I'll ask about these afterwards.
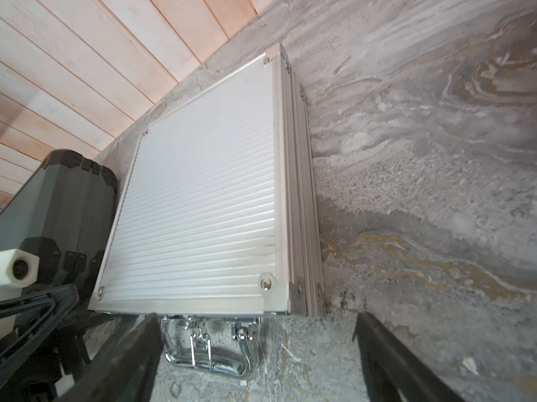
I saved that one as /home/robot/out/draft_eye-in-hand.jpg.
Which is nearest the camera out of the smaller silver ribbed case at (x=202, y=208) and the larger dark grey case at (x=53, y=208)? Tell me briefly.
Going with the smaller silver ribbed case.
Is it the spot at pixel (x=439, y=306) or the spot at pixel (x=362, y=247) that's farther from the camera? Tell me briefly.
The more distant is the spot at pixel (x=362, y=247).
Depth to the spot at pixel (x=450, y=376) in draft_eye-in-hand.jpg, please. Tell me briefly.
The depth is 125 millimeters.
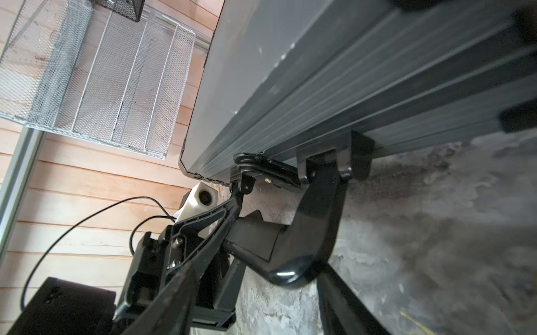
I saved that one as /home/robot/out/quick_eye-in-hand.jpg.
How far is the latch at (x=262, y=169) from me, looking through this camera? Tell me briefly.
I'd estimate 126 millimeters.
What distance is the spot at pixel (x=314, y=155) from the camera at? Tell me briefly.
It's 94 millimeters away.
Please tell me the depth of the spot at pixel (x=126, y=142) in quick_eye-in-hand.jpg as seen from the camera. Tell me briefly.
I'd estimate 465 millimeters.
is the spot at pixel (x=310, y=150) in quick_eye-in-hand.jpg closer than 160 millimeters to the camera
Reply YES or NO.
YES
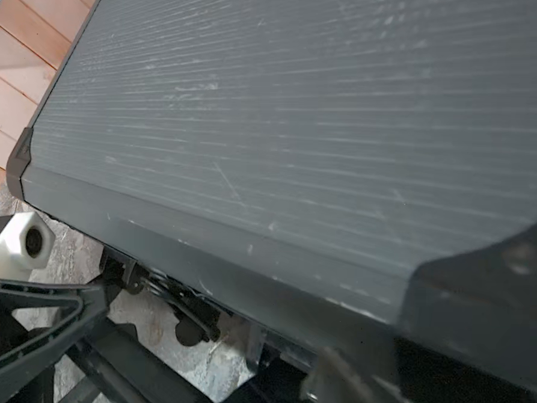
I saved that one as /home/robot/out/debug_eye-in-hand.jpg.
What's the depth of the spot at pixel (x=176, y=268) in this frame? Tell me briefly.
Looks like 156 millimeters.
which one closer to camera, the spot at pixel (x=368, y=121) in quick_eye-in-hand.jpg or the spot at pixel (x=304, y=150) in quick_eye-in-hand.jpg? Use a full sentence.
The closer one is the spot at pixel (x=368, y=121) in quick_eye-in-hand.jpg.
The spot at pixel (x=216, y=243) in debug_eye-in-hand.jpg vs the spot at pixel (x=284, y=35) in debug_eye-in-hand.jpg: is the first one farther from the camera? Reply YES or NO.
NO
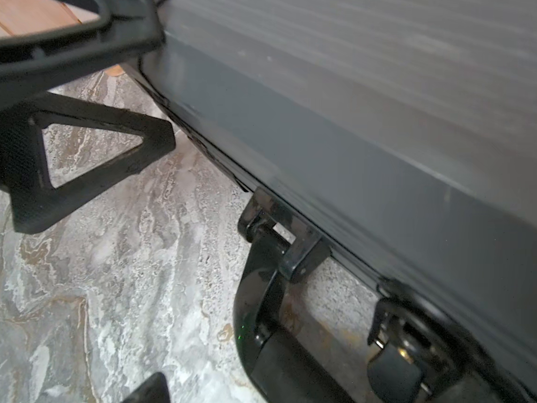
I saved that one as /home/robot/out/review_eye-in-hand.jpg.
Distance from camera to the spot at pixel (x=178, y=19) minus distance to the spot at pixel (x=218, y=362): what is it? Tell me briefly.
That's about -46 millimeters.
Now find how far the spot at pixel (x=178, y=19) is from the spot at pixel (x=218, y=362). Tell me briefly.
~138 millimeters
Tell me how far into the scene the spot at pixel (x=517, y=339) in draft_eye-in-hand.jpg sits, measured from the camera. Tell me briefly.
Estimated at 119 millimeters.
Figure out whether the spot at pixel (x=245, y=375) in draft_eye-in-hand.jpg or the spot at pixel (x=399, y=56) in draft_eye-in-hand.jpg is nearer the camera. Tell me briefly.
The spot at pixel (x=245, y=375) in draft_eye-in-hand.jpg is in front.
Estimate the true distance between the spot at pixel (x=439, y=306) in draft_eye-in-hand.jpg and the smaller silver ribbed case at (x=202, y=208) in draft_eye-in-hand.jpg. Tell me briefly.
About 169 millimeters apart.
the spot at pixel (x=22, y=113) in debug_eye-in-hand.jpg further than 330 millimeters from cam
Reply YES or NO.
YES
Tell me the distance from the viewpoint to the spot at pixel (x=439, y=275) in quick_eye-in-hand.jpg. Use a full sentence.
The camera is 85 millimeters from the spot at pixel (x=439, y=275) in quick_eye-in-hand.jpg.
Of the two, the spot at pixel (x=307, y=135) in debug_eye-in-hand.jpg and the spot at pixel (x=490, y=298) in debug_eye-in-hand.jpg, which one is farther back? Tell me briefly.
Farther: the spot at pixel (x=307, y=135) in debug_eye-in-hand.jpg
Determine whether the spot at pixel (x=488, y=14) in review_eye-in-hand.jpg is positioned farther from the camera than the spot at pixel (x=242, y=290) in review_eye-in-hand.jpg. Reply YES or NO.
NO
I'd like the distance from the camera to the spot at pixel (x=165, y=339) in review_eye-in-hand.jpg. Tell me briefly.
About 177 millimeters from the camera.
